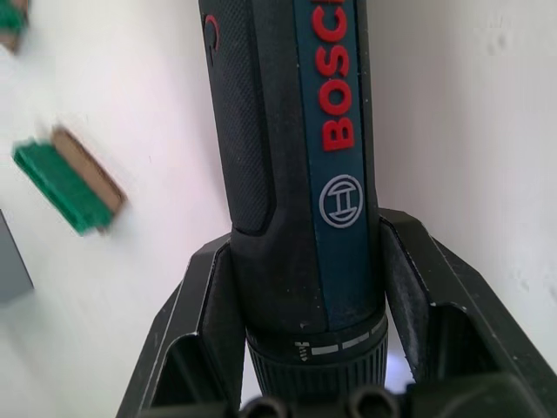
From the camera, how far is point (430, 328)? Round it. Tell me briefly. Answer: The distance between the lens and point (430, 328) is 6 cm.
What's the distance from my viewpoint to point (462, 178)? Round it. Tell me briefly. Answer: The camera sees point (462, 178) at a depth of 9 cm.
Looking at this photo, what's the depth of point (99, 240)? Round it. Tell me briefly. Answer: Relative to the camera, point (99, 240) sits at a depth of 16 cm.
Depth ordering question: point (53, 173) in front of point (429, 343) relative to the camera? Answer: nope
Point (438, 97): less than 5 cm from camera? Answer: nope
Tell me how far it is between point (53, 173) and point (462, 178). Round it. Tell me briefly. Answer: The segment joining point (53, 173) and point (462, 178) has a length of 15 cm.
